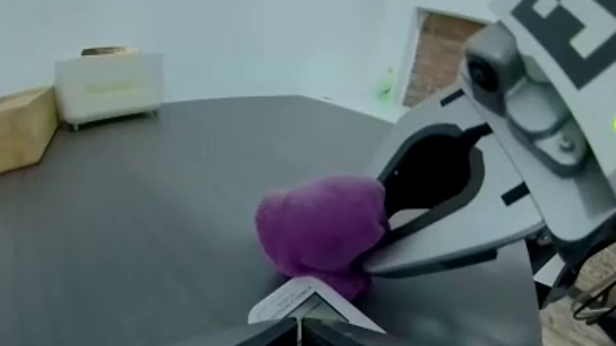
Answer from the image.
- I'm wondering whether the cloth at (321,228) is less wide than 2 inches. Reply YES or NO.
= NO
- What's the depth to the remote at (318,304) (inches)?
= 5.0
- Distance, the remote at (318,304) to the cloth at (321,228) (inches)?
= 1.9
